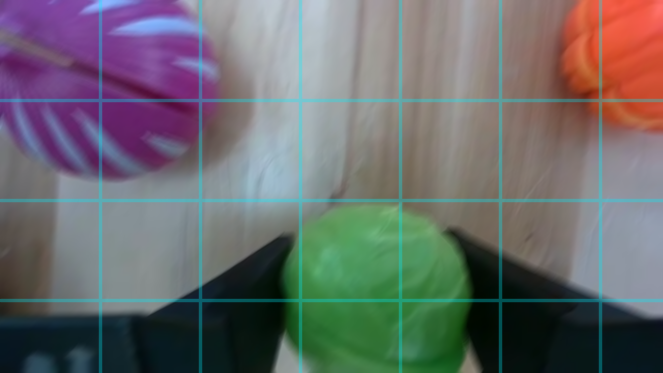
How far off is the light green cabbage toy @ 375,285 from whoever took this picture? Approximately 7.1 centimetres.
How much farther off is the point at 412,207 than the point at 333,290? Approximately 3.7 centimetres.
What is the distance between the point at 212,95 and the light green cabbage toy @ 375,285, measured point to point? Approximately 6.5 centimetres.
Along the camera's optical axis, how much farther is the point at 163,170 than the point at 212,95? Approximately 2.2 centimetres.
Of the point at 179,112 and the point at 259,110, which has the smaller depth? The point at 179,112.
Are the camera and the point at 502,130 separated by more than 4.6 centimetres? Yes.
